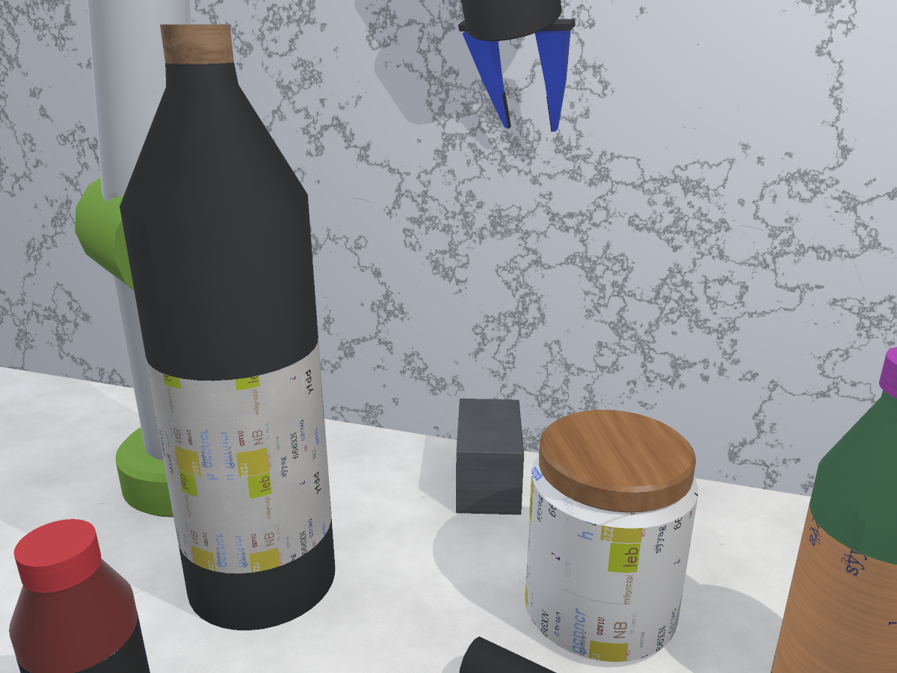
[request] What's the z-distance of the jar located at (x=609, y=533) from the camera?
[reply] It's roughly 355 mm from the lens.
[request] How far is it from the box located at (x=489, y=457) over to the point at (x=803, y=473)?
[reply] About 421 mm.
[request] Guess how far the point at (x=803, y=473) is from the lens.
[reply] The camera is 747 mm from the point at (x=803, y=473).
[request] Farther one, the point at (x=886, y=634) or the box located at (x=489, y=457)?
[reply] the box located at (x=489, y=457)
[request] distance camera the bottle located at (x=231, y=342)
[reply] 347 mm from the camera.
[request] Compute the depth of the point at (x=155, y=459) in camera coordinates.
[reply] 510 mm, roughly.
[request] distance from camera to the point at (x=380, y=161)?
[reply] Looks like 756 mm.
